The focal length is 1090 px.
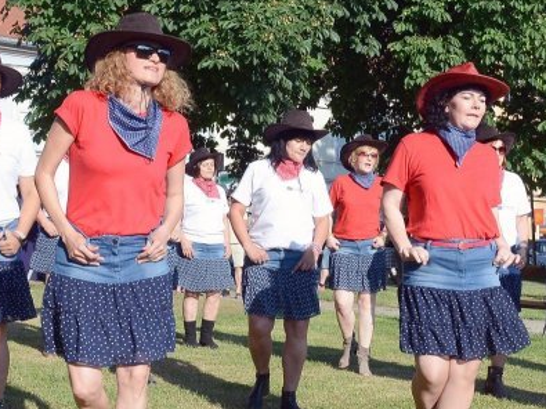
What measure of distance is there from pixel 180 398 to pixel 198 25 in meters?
11.5

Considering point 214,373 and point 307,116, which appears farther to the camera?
point 214,373

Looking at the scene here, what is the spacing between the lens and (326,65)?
23.3 metres

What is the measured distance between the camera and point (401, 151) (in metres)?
5.72

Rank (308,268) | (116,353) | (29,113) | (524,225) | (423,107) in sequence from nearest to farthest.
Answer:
(116,353) → (423,107) → (308,268) → (524,225) → (29,113)

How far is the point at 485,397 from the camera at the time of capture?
341 inches

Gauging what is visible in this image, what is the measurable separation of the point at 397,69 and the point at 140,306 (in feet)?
69.7

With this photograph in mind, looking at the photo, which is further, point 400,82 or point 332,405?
point 400,82

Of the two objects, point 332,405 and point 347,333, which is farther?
point 347,333

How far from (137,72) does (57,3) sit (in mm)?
15115

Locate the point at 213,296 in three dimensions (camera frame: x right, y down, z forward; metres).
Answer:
(-0.68, 1.05, 12.41)

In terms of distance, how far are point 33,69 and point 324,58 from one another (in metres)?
5.68

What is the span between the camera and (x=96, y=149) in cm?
478

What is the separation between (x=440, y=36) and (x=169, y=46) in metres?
19.0

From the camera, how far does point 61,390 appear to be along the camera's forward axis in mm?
8337

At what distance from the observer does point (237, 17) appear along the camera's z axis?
1856 centimetres

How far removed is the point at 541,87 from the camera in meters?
23.5

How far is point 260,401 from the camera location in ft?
25.6

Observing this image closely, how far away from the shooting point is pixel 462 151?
5689mm

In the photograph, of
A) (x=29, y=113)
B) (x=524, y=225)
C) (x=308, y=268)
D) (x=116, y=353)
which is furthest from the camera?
(x=29, y=113)

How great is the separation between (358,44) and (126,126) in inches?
694

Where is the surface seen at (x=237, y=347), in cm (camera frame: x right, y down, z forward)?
(-40, 161, 1222)

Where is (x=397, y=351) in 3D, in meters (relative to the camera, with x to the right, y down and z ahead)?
(1.36, 1.61, 11.85)
